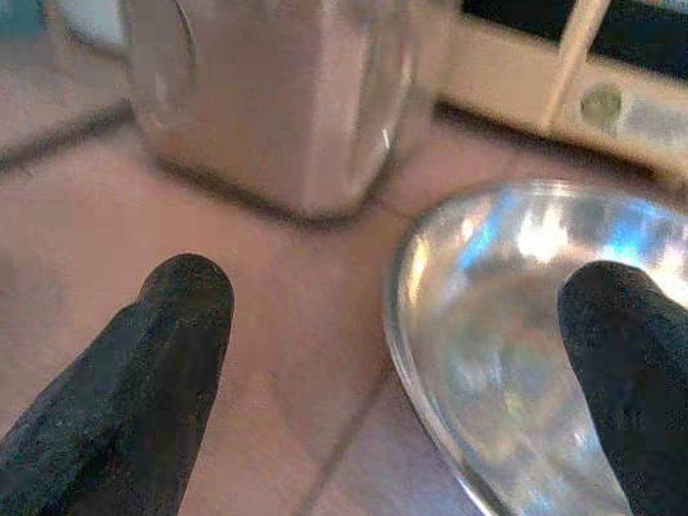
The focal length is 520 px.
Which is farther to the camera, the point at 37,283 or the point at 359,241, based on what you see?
the point at 359,241

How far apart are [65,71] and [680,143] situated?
33.8 centimetres

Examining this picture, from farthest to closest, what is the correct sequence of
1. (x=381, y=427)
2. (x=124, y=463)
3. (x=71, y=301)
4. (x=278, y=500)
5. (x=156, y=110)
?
(x=156, y=110), (x=71, y=301), (x=381, y=427), (x=278, y=500), (x=124, y=463)

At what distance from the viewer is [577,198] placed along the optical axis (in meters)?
0.204

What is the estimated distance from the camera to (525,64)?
271 mm

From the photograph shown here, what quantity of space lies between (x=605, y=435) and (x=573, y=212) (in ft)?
0.470

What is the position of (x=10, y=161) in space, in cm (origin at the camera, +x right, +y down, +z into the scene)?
(-14.5, -4.2, 22.9)

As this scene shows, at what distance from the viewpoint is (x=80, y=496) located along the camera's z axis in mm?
55

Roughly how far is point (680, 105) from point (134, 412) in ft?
0.933

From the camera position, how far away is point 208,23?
181 millimetres

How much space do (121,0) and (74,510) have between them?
7.66 inches

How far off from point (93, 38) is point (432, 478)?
1.095ft

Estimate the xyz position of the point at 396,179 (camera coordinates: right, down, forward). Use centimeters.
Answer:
(2.7, -4.0, 25.9)

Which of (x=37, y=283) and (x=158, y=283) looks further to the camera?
(x=37, y=283)

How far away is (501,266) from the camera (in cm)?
20.2

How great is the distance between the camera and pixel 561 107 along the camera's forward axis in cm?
27.4

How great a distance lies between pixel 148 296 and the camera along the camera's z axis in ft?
0.278

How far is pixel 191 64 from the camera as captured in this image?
7.64 inches

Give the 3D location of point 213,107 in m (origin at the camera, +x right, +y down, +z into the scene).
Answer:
(-0.050, -0.058, 0.201)

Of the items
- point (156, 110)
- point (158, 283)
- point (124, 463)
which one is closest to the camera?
point (124, 463)

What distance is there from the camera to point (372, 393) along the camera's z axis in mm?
166

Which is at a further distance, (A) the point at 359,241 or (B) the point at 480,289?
(A) the point at 359,241
